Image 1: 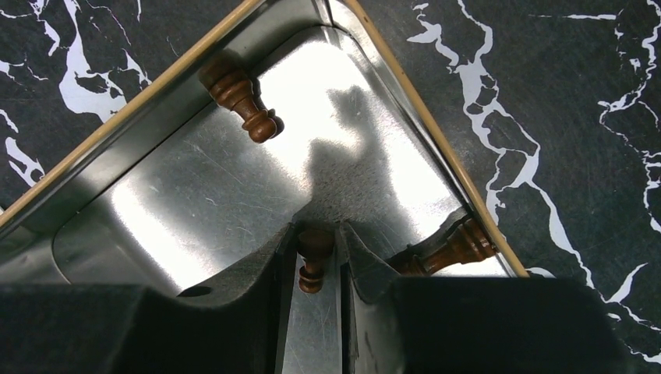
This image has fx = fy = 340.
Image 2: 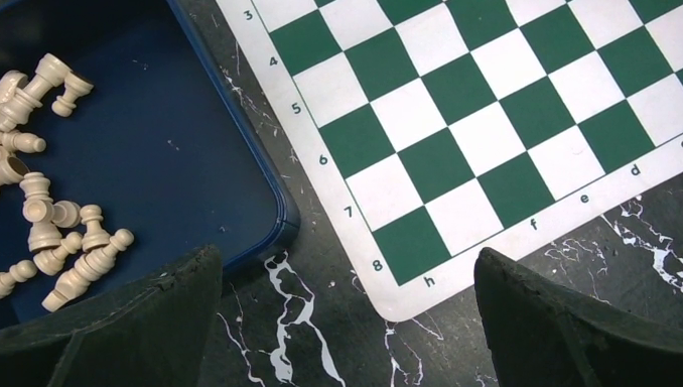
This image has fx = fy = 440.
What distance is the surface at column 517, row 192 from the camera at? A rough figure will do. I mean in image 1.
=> 147mm
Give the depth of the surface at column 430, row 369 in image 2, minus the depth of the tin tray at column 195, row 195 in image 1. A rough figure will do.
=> 101mm
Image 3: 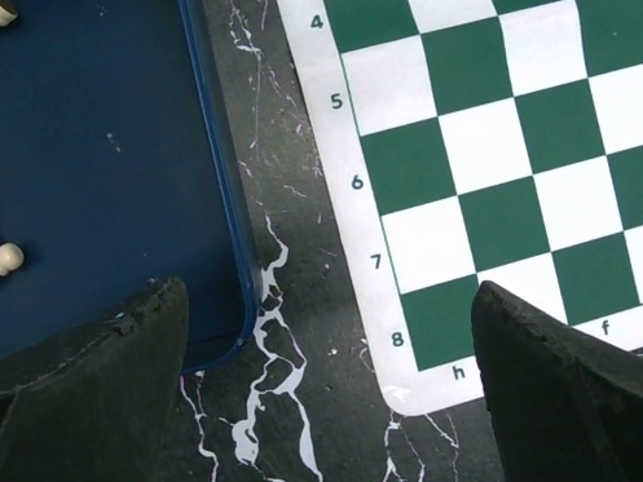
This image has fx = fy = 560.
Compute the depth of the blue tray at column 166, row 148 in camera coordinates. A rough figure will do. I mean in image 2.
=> 281mm
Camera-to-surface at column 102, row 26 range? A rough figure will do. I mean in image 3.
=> 241mm
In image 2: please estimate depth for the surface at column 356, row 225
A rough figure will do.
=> 270mm
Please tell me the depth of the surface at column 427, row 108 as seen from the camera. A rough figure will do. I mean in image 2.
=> 278mm
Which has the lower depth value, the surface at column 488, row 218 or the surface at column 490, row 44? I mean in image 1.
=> the surface at column 488, row 218
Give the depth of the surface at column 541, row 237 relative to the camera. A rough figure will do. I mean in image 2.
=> 264mm
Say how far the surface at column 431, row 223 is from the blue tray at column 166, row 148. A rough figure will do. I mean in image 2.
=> 174mm
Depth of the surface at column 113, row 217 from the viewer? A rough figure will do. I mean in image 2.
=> 276mm
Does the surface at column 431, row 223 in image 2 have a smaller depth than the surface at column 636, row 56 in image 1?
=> no
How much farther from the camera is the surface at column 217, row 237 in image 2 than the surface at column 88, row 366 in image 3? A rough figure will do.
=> 180mm
